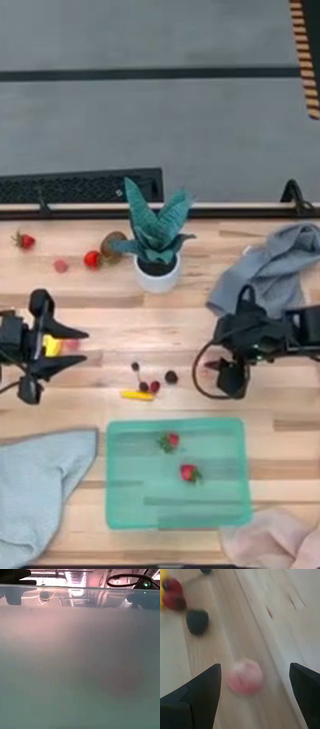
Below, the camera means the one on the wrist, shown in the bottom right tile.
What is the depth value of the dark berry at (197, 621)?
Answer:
~15.6 centimetres.
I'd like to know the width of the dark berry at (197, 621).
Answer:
~2.2 centimetres.
